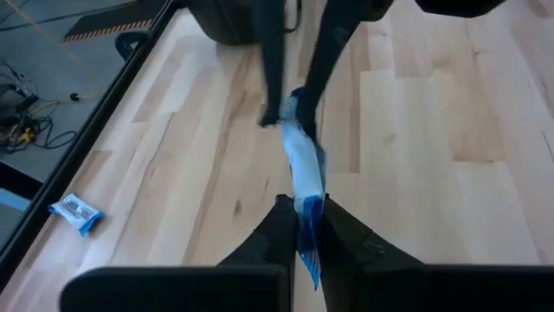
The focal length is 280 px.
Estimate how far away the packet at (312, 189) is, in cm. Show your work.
Physical size ≈ 1.1 cm
Edges: (293, 193), (324, 188)
Size in the image = √((324 − 293)² + (193 − 188)²) = 31 px
Distance = focal length × physical size ÷ size in the image = 280 × 1.1 ÷ 31 = 9.9 cm
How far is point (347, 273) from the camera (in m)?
0.063
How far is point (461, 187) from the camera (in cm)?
25.4
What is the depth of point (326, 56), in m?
0.109
